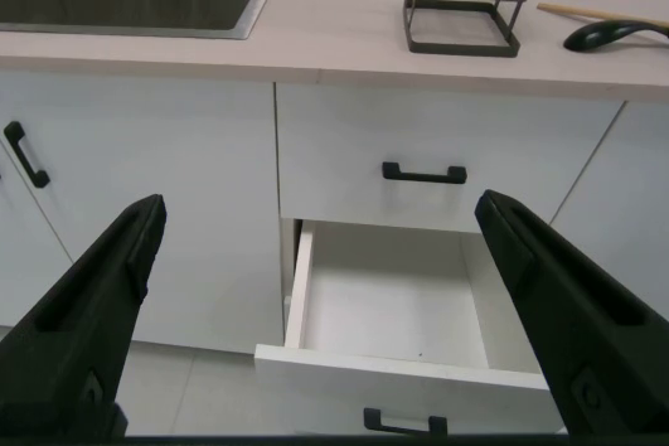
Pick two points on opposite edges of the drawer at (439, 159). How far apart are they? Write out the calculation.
Real size ≈ 37.6 cm
Edge pixels: (280, 151), (582, 168)
Size in pixels = √((582 - 280)² + (168 - 151)²) = 302 px
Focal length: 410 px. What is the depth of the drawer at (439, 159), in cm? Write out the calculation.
Depth = focal length · real size / size in pixels = 410 · 37.6 / 302 = 51.0 cm
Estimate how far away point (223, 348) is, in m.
0.922
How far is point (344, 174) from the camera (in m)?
0.547
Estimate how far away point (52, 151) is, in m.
0.576
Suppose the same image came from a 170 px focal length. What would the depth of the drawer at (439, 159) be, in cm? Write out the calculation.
Depth = focal length · real size / size in pixels = 170 · 37.6 / 302 = 21.2 cm
